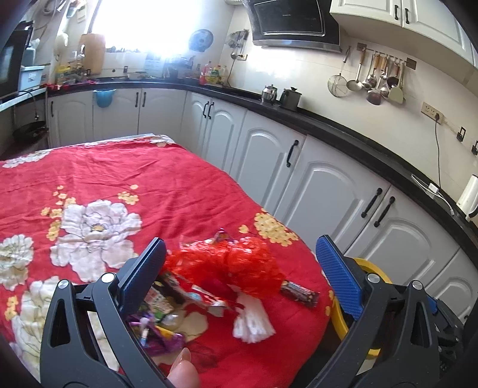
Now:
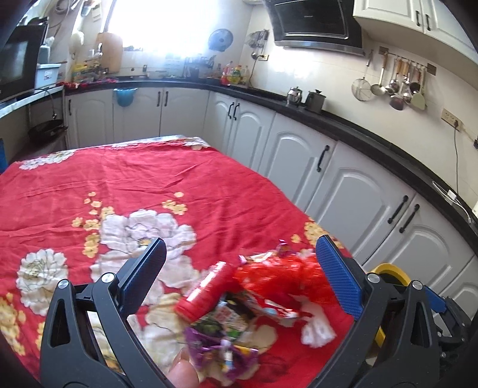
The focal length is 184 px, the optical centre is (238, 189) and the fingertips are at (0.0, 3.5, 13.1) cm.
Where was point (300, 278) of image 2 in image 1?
[226, 264]
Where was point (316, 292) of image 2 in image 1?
[242, 280]
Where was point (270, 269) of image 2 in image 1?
[197, 253]
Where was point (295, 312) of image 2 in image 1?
[222, 301]
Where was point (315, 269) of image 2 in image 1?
[239, 255]
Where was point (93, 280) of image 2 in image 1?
[52, 259]
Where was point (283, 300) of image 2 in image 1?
[218, 289]
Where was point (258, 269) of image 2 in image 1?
[186, 253]
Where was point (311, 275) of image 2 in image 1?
[235, 262]
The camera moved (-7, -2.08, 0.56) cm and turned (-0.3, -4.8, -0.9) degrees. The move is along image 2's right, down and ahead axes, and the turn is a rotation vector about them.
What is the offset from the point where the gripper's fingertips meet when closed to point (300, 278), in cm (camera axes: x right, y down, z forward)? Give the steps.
In image 1: (226, 264)
Lens distortion: too large to triangulate
Depth by eye ≈ 17.9 cm
Right of the camera ≈ 6.9 cm
Down from the camera ≈ 9.9 cm
From the fingertips = (right, down, depth) - fingertips = (6.9, 9.9, 17.9) - (0.0, 3.5, 13.1) = (6.9, 6.4, 4.8) cm
Is that point where the fingertips would close? no
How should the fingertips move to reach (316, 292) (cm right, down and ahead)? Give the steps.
In image 1: (242, 280)
Lens distortion: too large to triangulate
Depth by eye ≈ 17.1 cm
Right of the camera ≈ 8.8 cm
Down from the camera ≈ 11.5 cm
From the fingertips = (right, down, depth) - fingertips = (8.8, 11.5, 17.1) - (0.0, 3.5, 13.1) = (8.8, 8.0, 4.0) cm
Is that point where the fingertips would close? no
